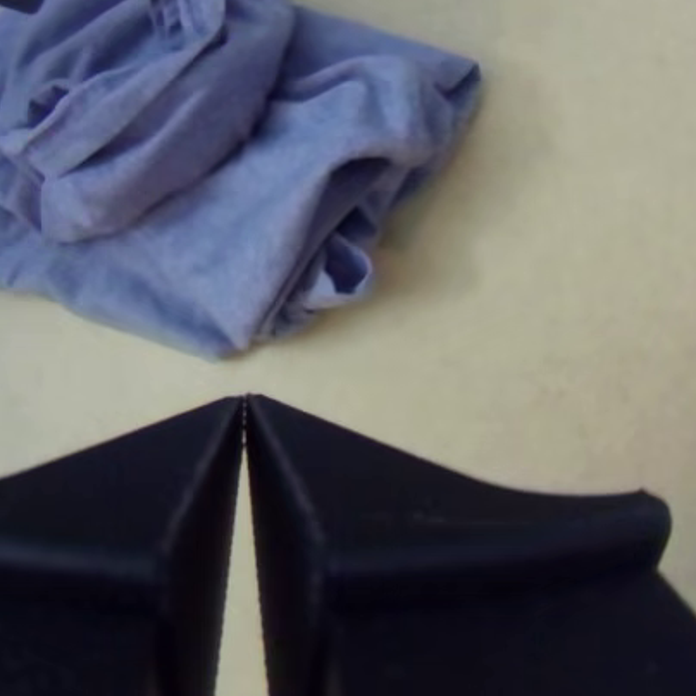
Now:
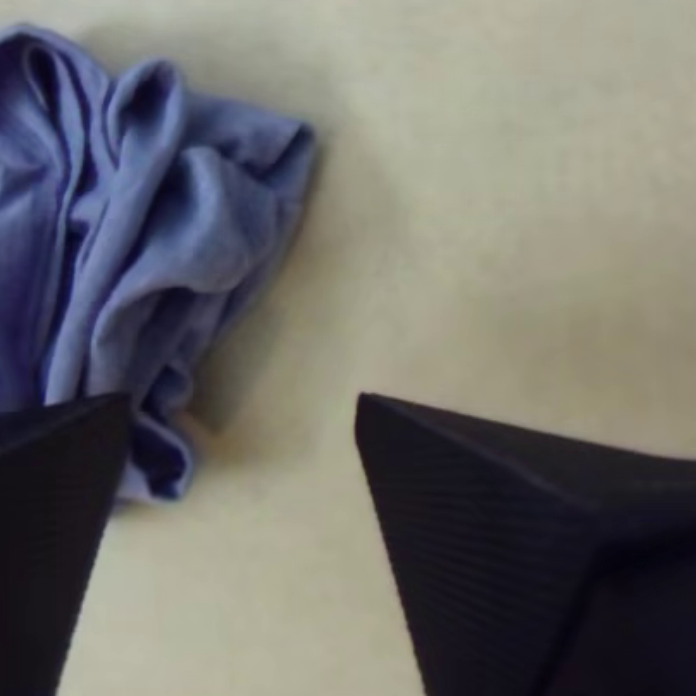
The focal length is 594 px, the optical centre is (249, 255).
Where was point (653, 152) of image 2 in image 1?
[691, 108]
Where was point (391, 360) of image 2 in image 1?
[507, 227]
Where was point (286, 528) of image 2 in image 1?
[419, 352]
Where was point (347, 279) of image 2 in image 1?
[479, 169]
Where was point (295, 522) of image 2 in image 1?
[426, 347]
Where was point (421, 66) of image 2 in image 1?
[538, 34]
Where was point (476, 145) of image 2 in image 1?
[572, 89]
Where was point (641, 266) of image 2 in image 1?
[679, 182]
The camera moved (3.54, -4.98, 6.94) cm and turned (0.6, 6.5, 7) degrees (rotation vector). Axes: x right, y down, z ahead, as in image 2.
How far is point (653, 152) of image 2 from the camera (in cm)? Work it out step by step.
Same point in image 1: (691, 108)
Lens distortion: too large to triangulate
Depth ≈ 14.0 cm
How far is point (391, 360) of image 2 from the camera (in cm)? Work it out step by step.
Same point in image 1: (507, 227)
Lens distortion: too large to triangulate
Depth ≈ 16.4 cm
